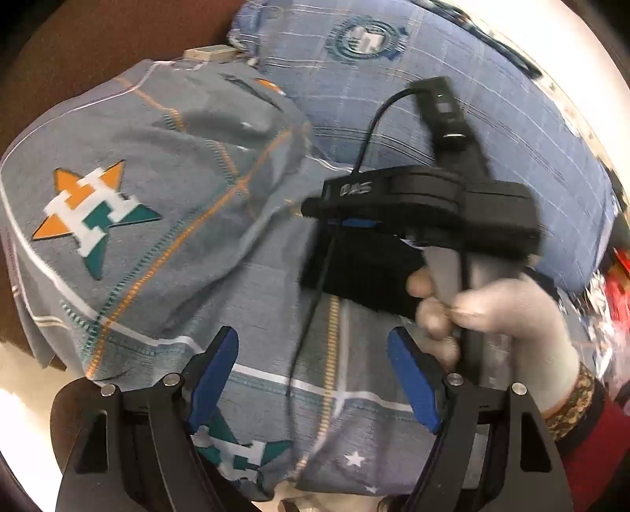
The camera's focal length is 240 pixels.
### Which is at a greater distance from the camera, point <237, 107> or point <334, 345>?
Point <237, 107>

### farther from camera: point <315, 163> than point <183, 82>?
Yes

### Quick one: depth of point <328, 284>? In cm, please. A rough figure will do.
Approx. 25 centimetres

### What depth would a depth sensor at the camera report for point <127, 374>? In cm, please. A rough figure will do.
Approx. 14 centimetres

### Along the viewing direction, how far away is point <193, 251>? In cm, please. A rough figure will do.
Approx. 22 centimetres

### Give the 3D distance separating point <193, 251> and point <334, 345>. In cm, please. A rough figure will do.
Approx. 17 centimetres

